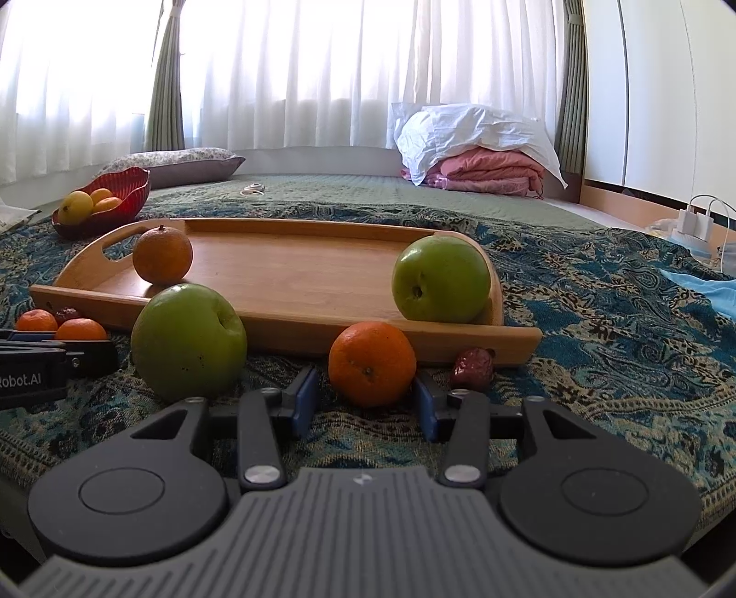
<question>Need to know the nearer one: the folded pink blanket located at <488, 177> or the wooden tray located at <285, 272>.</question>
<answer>The wooden tray.</answer>
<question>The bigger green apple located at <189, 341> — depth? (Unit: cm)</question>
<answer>Approximately 12.8 cm.</answer>
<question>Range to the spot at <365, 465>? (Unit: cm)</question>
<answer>Approximately 11.8 cm.</answer>
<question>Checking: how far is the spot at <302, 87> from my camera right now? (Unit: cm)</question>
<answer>Approximately 153.3 cm.</answer>
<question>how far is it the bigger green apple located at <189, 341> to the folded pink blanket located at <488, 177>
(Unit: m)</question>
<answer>Approximately 1.390 m.</answer>
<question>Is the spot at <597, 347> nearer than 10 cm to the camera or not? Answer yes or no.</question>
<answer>No.</answer>
